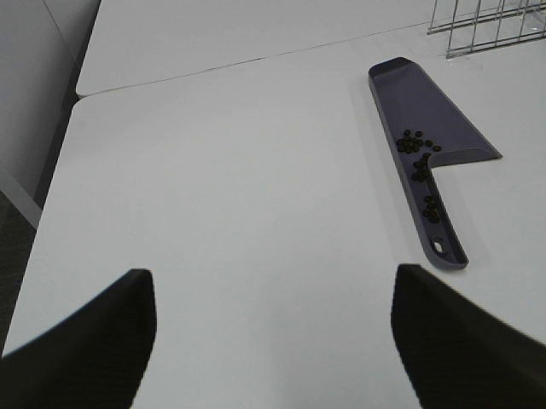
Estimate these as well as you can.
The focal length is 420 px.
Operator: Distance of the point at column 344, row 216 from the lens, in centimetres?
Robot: 44.1
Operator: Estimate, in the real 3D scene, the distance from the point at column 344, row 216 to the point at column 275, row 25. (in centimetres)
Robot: 41.3
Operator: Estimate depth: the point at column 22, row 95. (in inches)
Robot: 25.8
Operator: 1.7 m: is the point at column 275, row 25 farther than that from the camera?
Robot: No.
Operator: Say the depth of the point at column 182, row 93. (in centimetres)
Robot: 62.4
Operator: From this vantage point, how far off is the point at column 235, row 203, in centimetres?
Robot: 47.5
